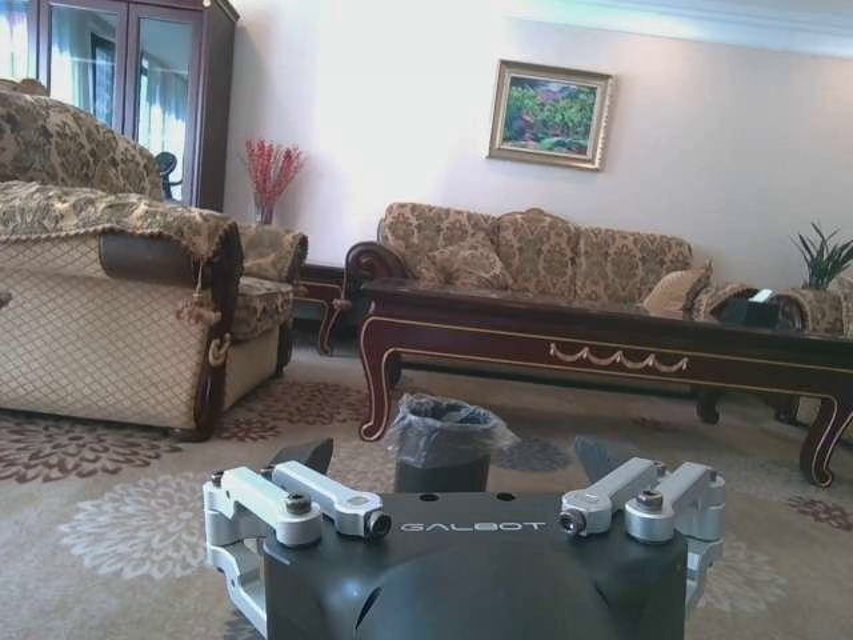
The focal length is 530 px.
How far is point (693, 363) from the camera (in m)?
1.65
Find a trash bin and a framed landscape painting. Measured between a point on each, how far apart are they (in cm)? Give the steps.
Trash bin: at (445, 439), depth ~ 108.9 cm
Framed landscape painting: at (549, 120), depth ~ 350.3 cm
Gap in the image plane ~ 179.7 cm
Depth gap = 350.3 - 108.9 = 241.4 cm
Distance = sqrt(gap in the image plane**2 + depth gap**2) = sqrt(179.7**2 + 241.4**2) = 300.9 cm
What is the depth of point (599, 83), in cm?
346.8
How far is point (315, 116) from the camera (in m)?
3.49
